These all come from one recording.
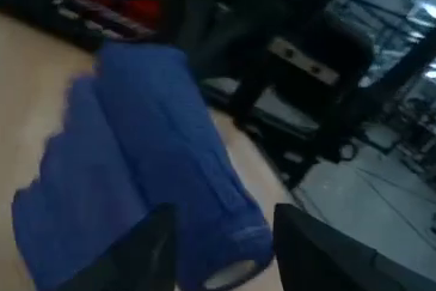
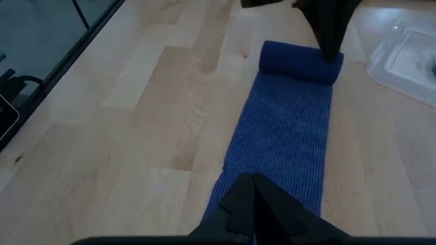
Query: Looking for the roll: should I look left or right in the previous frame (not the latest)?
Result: left
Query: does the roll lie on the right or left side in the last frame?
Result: right
